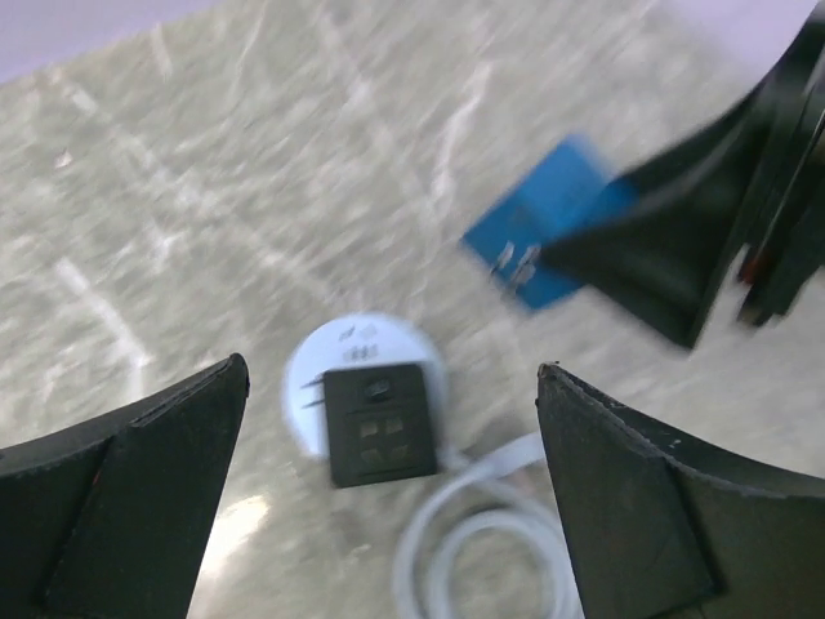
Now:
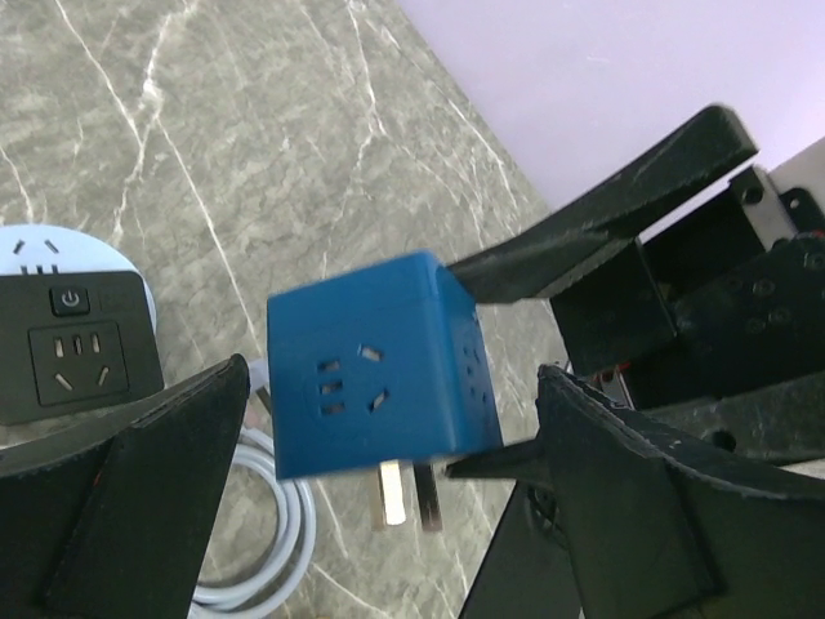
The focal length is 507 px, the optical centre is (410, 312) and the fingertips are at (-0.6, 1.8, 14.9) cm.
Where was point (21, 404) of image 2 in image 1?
[344, 473]
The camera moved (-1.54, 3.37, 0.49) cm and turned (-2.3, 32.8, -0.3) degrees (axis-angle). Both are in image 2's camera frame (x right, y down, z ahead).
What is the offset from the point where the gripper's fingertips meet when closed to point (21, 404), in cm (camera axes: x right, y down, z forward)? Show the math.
In image 1: (344, 473)
Lens distortion: small
Without the rotation = (344, 473) rotated by (2.3, -32.8, 0.3) degrees = (-16, 493)
Parallax in y = 493 - 404 = 89 px
Pixels from centre = 493 - 312 = 181 px
Depth = (focal length * move down - pixels from centre * move ahead) / parallax = (507 * 3.37 - 181 * 0.49) / 89 = (1708.59 - 88.69) / 89 = 1619.9 / 89 = 18.2 cm
Right of the camera ≈ -14.2 cm
Down from the camera ≈ 3.3 cm
Offset = (right, down, depth) - fingertips = (-14.2, 3.3, 18.2) - (-0.6, 1.8, 14.9) = (-13.6, 1.5, 3.3) cm
Between the fingers? no
